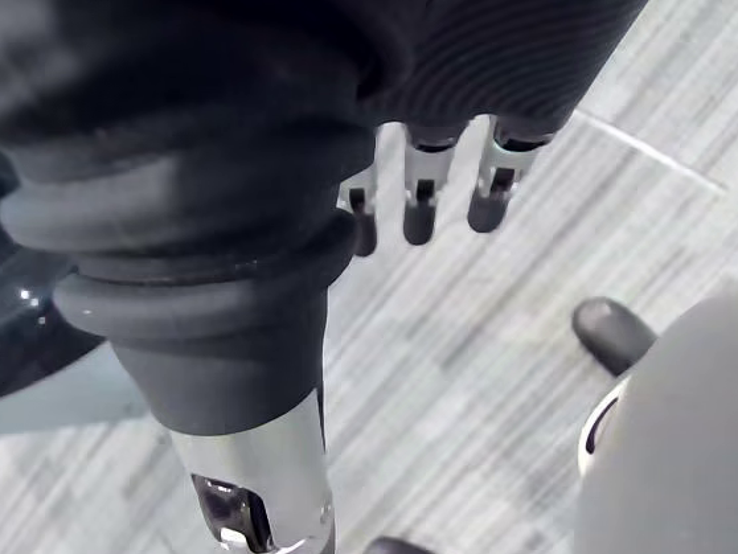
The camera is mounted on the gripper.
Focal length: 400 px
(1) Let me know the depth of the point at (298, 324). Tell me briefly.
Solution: About 0.063 metres.
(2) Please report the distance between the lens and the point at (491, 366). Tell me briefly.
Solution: Its depth is about 0.582 metres.
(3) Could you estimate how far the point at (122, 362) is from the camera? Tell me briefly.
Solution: Looks like 0.063 metres.
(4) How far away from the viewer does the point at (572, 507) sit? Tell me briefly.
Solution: Depth: 0.522 metres.
